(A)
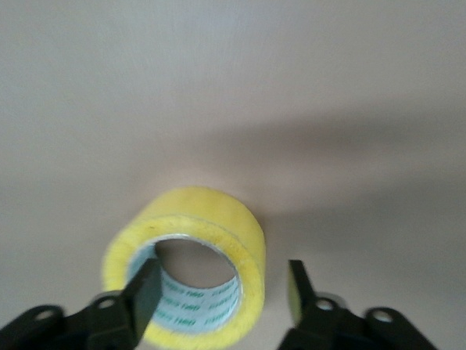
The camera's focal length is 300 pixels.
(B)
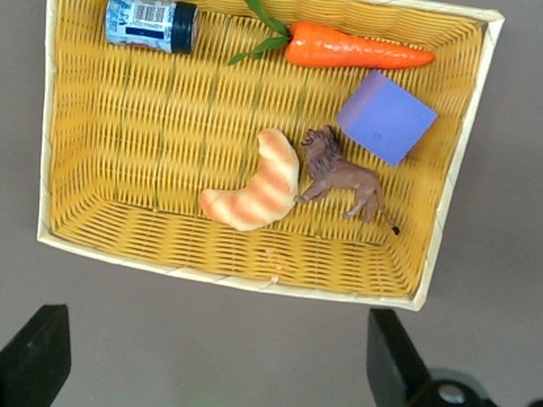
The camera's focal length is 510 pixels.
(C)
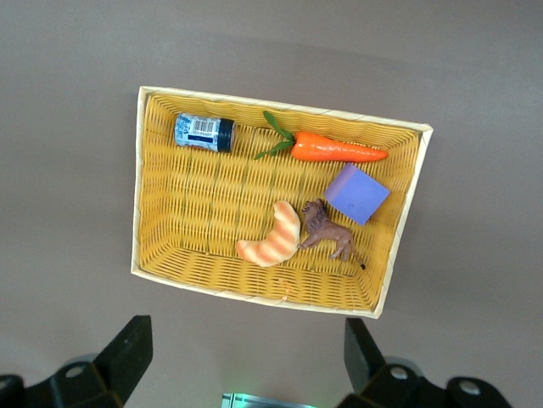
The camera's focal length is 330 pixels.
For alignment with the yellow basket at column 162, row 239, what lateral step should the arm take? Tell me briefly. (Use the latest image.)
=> It comes to 169 millimetres to the left.
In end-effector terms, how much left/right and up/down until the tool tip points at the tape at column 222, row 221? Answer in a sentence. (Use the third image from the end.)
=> Move the gripper 4 millimetres to the left and 22 millimetres up.
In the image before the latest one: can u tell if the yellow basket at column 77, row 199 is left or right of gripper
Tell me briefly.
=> Going by the photo, left.
